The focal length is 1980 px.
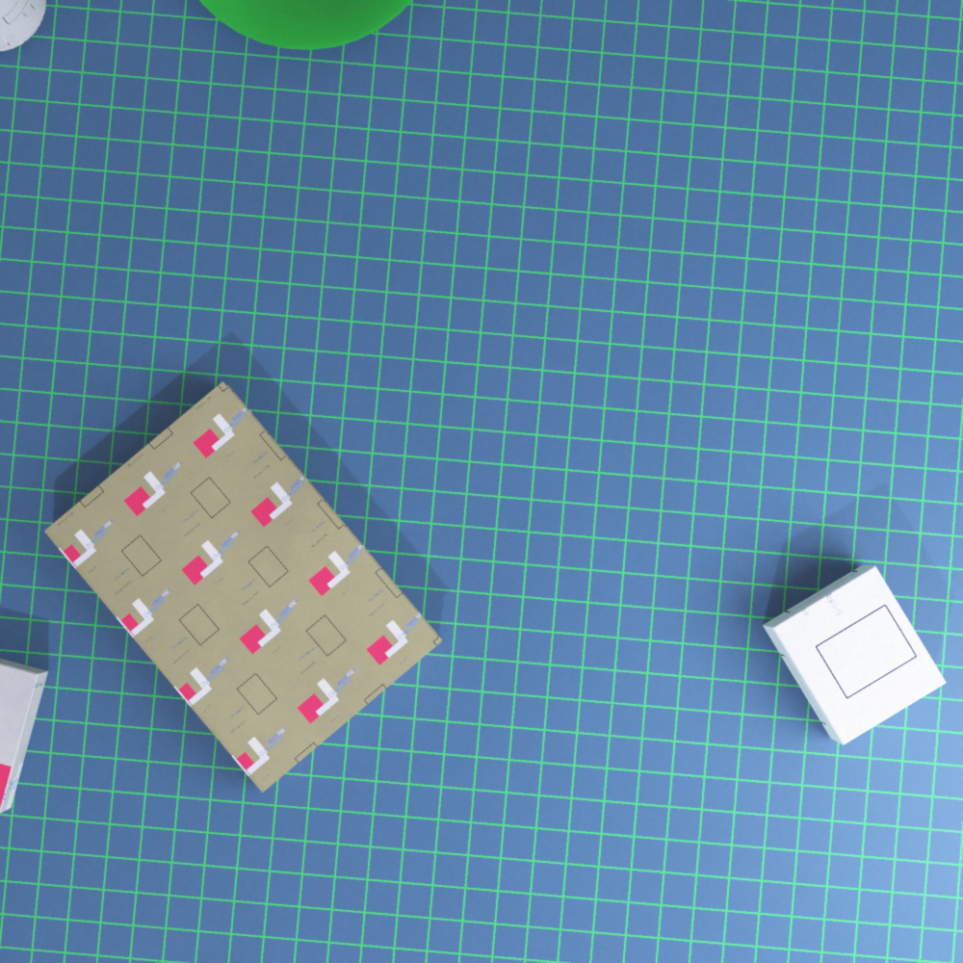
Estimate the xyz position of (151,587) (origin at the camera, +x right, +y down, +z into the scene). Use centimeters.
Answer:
(-19.8, 6.4, 118.7)

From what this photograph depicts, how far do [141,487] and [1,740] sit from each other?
172 millimetres

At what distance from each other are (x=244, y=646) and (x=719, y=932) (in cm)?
33.7

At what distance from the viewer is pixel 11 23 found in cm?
118.0

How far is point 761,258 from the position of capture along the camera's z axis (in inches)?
48.04

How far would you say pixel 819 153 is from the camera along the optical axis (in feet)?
4.011

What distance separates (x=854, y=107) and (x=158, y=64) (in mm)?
431

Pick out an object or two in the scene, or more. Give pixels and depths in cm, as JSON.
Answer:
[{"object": "box", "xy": [854, 654], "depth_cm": 116.9}]

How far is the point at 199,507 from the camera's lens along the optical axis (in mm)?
1189

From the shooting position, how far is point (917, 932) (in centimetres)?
120.5

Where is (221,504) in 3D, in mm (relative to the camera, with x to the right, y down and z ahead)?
(-156, 14, 1189)

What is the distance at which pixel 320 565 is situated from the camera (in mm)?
1188

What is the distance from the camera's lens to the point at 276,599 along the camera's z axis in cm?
118.7

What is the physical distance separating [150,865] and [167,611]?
0.518 ft

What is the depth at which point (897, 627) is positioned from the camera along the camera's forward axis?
1.170 meters
